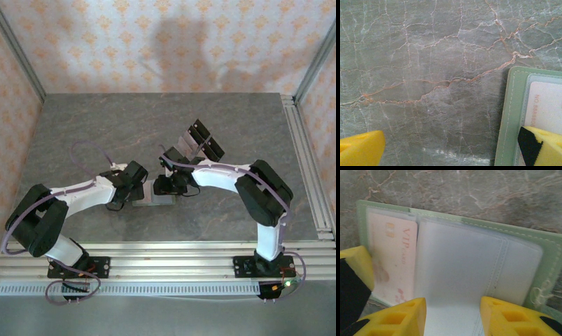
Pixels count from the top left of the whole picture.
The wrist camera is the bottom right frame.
Q: What's the move from fingertips to the open card holder located at 485,225, per gripper axis? (Unit: inches) Roughly is fine.
A: Right by 1 inch, then up by 2 inches, then forward by 1 inch.
Q: sideways + vertical offset from gripper axis to the pale credit card located at 393,258
(Unit: inches) Roughly is fine.
A: Left by 2 inches, then up by 1 inch.
Q: What distance separates the pale credit card located at 393,258 from the camera? (Unit: inches) Roughly is fine.
A: 5 inches.
